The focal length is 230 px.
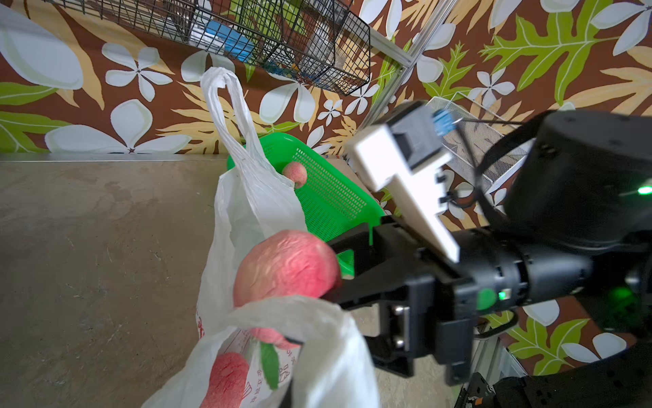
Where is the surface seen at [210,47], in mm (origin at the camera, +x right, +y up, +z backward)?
(-151, 192, -306)

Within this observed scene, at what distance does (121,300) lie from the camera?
1.047 feet

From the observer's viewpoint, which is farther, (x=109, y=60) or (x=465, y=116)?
(x=465, y=116)

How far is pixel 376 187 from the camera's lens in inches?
5.03

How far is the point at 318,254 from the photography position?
0.494 feet

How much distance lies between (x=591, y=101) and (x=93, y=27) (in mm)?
950

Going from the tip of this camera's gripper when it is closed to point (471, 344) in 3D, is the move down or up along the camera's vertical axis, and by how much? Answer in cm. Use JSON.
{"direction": "down", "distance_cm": 2.1}

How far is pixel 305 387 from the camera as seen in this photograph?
6.1 cm

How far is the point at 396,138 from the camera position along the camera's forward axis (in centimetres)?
12.2

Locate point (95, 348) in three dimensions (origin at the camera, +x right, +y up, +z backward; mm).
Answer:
(-279, -169, -279)

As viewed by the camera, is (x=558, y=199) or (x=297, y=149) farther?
(x=297, y=149)

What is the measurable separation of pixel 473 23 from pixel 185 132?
2.707 ft

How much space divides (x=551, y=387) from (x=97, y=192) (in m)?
0.81

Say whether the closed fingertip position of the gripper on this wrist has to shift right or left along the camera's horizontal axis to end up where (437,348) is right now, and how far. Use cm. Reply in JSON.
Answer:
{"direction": "right", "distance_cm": 6.1}

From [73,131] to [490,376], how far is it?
1.03 metres

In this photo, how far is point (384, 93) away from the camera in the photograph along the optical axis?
83.9cm

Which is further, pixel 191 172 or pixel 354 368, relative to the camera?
pixel 191 172

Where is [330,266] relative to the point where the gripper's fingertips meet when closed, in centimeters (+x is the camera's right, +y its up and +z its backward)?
(0.4, 0.9, -5.6)

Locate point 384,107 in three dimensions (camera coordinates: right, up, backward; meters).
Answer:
(0.233, 0.330, -0.869)

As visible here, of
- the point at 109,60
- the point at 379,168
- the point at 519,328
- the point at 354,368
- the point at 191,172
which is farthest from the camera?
the point at 519,328

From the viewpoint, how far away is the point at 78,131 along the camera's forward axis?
41.9 cm

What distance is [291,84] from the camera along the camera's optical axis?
60.4 cm

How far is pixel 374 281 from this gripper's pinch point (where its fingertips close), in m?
0.05

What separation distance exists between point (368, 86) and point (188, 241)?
69.2 cm

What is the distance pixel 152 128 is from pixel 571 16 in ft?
3.14

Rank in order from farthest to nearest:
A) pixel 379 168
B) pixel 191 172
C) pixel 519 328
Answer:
1. pixel 519 328
2. pixel 191 172
3. pixel 379 168

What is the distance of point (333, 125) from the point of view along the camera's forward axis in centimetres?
82.4
